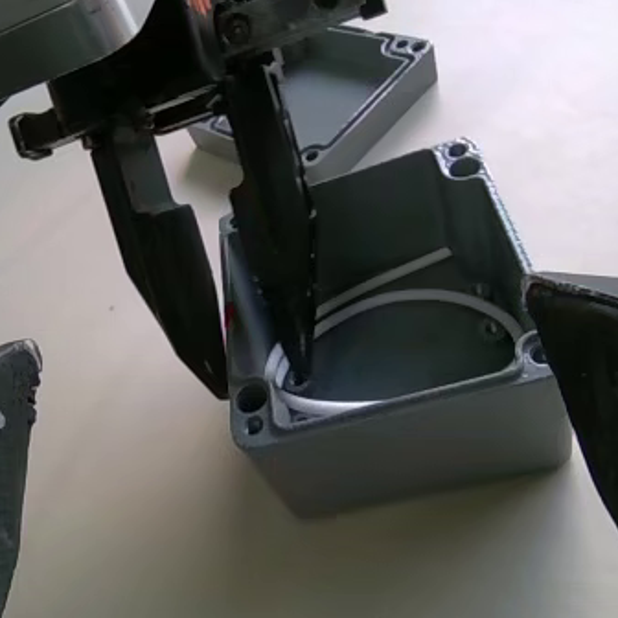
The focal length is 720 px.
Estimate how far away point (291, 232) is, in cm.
17.7
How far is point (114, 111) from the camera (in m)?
0.163
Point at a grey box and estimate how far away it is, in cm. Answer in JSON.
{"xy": [469, 412], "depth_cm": 15.1}
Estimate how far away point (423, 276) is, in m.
0.222
